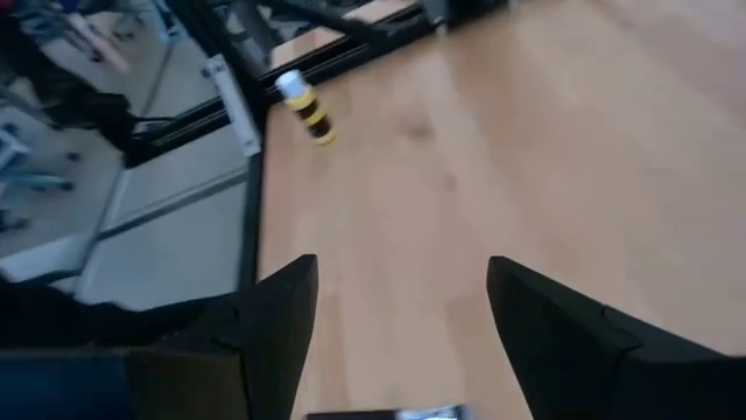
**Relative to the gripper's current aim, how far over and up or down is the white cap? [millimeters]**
left 105 / up 36

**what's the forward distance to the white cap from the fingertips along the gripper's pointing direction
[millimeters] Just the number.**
374

